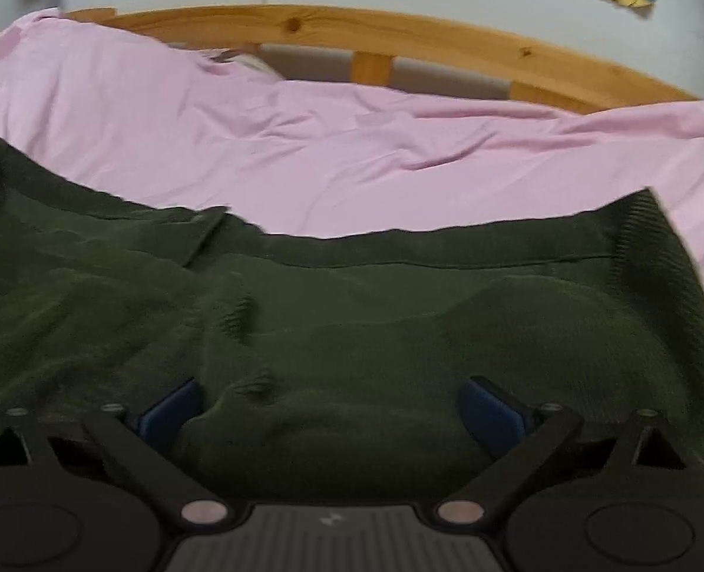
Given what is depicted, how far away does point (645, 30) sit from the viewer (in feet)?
1.288

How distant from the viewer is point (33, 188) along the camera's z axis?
0.291m

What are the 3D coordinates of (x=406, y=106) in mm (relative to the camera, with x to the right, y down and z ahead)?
(62, -200, 461)

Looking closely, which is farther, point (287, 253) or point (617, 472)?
point (287, 253)

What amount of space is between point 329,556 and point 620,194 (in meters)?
0.363

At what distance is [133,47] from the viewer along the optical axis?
0.453 metres

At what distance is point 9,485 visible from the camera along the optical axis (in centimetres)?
4.9

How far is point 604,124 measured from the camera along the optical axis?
0.384 meters

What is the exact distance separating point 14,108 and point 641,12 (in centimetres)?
75.5

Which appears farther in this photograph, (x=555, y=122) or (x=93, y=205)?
(x=555, y=122)

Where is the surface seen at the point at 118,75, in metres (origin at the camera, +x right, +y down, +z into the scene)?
(-0.278, -0.253, 0.429)

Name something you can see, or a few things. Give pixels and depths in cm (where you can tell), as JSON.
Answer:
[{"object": "dark green knit garment", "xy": [329, 308]}, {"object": "wooden bed rail", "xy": [387, 25], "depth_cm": 45.3}, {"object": "pink bed sheet", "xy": [387, 149], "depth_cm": 40.7}]

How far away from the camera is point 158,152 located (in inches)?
15.84

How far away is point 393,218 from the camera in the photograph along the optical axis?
1.098 feet

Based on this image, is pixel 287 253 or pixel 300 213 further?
pixel 300 213

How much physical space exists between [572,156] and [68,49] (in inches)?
23.82

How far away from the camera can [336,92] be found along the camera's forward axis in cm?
48.7

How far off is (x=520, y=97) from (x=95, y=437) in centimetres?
50.5
